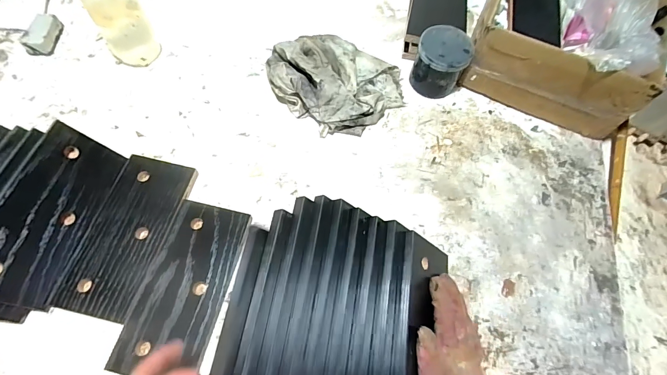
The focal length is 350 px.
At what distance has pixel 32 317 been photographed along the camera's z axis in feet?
1.32

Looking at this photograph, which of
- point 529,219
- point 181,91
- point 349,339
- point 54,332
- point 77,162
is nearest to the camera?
point 349,339

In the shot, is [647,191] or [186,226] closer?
[186,226]

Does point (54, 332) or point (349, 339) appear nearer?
point (349, 339)

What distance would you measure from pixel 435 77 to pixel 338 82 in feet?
0.52

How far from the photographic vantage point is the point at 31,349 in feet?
1.27

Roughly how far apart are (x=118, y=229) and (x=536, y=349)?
0.54 m

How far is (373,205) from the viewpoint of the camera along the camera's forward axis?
49.1 centimetres

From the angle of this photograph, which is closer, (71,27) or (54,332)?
(54,332)

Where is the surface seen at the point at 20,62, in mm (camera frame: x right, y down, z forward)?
(-505, -201, 557)

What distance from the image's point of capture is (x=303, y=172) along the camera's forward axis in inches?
19.79

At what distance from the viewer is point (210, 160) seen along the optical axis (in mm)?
503

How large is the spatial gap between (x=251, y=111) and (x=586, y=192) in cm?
53.1

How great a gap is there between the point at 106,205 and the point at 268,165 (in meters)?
0.21

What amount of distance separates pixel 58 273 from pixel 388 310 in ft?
1.26

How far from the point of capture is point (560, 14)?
54.3 cm

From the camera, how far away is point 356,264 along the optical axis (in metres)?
0.38

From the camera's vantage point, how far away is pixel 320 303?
1.171 feet

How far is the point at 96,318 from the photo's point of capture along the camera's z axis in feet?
1.30

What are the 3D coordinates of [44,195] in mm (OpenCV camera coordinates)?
(-338, 9, 404)

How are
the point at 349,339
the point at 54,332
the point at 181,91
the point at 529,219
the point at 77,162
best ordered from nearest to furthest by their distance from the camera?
the point at 349,339
the point at 54,332
the point at 77,162
the point at 529,219
the point at 181,91

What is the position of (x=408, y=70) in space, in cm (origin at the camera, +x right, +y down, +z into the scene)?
(13.0, -20.4, 60.1)

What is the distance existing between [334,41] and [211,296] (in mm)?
435
